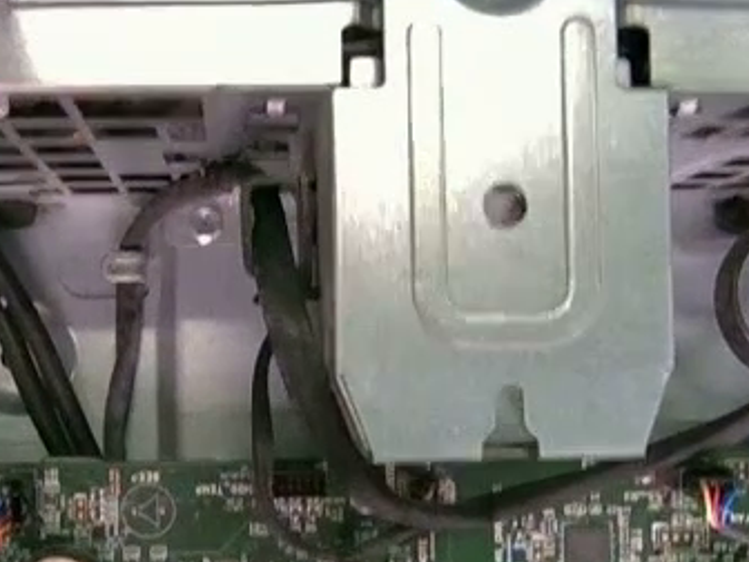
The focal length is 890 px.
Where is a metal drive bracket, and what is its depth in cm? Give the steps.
Location: (498, 246)
Opposite edges: (331, 151), (668, 146)
Span in pixels = sqrt((668 - 331)^2 + (151 - 146)^2) = 337 px
Real span: about 4.8 cm
Distance = focal length * real span / span in pixels = 890 * 4.8 / 337 = 12.7 cm
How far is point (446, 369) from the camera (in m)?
0.124
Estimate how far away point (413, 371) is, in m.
0.124
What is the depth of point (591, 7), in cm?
12.5
